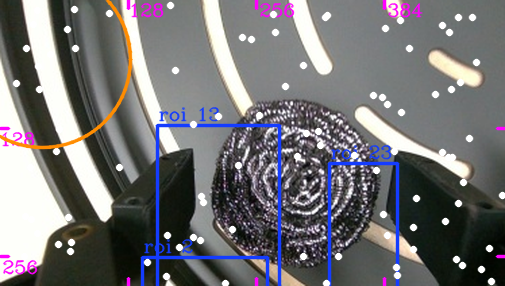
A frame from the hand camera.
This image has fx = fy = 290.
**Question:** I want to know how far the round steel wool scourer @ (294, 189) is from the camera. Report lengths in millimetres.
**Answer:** 95

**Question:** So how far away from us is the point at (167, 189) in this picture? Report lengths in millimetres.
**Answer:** 76

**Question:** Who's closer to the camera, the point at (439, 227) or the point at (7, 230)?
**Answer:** point at (439, 227)

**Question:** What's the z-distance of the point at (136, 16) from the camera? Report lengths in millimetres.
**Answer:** 143

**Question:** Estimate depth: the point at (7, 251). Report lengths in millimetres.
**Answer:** 152

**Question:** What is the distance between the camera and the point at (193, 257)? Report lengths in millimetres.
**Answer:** 139

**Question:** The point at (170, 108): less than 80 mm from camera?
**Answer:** no

